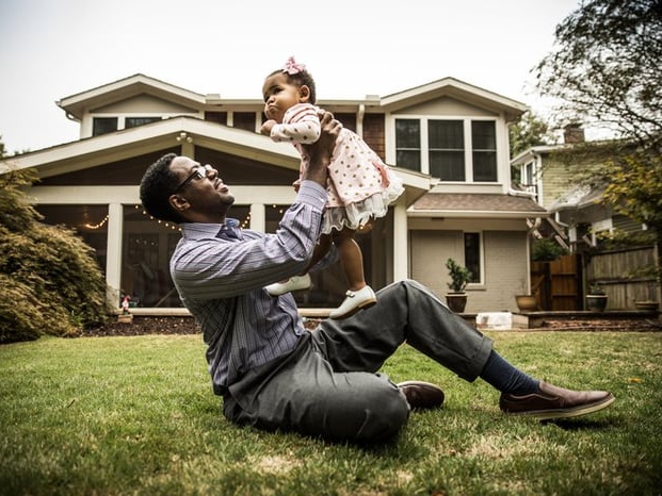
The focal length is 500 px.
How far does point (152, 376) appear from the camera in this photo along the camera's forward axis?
13.0 ft

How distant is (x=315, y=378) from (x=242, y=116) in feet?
39.3

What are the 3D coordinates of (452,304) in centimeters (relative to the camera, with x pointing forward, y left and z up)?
(1040, -249, -117)

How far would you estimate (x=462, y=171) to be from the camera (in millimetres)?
13527

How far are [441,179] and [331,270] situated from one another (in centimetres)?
393

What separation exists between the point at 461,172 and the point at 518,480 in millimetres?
12514

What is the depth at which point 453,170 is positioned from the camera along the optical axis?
1348cm

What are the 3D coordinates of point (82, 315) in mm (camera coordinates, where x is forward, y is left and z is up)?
(8546, 4262, -1161)

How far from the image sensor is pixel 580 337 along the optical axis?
24.1 ft

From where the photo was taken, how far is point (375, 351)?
2.43 metres

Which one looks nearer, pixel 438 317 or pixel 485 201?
pixel 438 317

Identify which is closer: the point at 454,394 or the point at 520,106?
the point at 454,394

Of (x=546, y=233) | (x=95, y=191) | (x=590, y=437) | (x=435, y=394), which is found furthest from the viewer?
(x=546, y=233)

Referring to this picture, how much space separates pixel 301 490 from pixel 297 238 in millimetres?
894

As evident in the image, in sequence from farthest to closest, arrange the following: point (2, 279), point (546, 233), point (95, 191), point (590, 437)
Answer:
point (546, 233) → point (95, 191) → point (2, 279) → point (590, 437)

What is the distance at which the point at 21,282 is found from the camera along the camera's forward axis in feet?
25.4

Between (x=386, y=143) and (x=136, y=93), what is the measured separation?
6.59m

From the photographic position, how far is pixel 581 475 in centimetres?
168

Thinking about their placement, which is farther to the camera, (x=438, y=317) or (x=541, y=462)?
(x=438, y=317)

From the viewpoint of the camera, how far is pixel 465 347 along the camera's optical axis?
7.42ft

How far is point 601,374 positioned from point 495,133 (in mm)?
10602

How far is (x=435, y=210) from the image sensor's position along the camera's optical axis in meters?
12.2

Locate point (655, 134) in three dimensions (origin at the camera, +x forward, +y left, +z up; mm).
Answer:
(11511, -7276, 2551)
